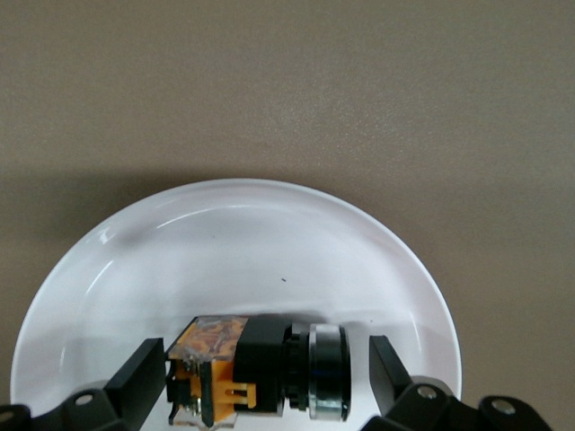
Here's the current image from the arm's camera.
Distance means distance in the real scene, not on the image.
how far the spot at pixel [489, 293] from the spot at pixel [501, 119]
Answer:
The real-world distance between the spot at pixel [489, 293] and the spot at pixel [501, 119] is approximately 3.2 inches.
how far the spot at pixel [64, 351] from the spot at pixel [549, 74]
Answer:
The real-world distance between the spot at pixel [64, 351] and the spot at pixel [549, 74] is approximately 9.6 inches.
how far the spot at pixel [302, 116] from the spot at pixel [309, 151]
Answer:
The real-world distance between the spot at pixel [302, 116] and the spot at pixel [309, 151] is approximately 0.6 inches.
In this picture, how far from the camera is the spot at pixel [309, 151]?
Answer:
The camera is separated from the spot at pixel [309, 151] by 5.9 inches.
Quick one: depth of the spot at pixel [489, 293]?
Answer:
Judging by eye, the spot at pixel [489, 293] is 6.5 inches from the camera.
